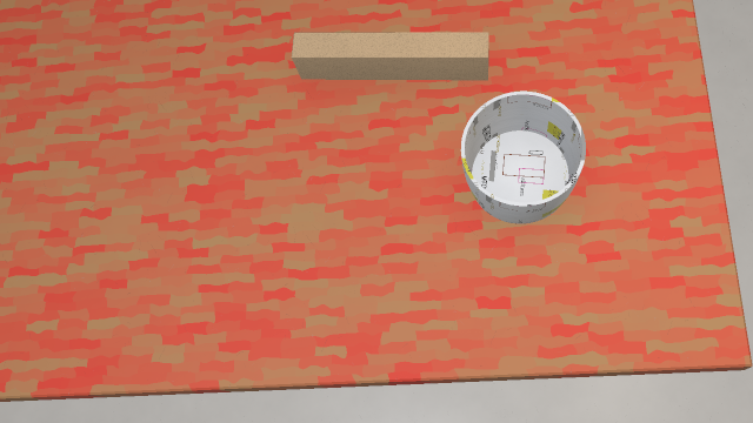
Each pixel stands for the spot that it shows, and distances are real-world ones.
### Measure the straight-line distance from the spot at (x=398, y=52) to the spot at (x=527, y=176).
around 17 cm

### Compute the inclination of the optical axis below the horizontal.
around 71 deg

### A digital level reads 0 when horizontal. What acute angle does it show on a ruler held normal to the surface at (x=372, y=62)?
around 1 deg

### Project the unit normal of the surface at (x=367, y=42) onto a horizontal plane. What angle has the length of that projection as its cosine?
around 90 deg

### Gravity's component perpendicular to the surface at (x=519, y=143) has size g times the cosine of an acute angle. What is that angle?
around 0 deg

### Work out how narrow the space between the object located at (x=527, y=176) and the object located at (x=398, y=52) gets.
around 5 cm

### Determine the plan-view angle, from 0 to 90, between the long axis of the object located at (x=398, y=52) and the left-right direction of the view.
around 4 deg

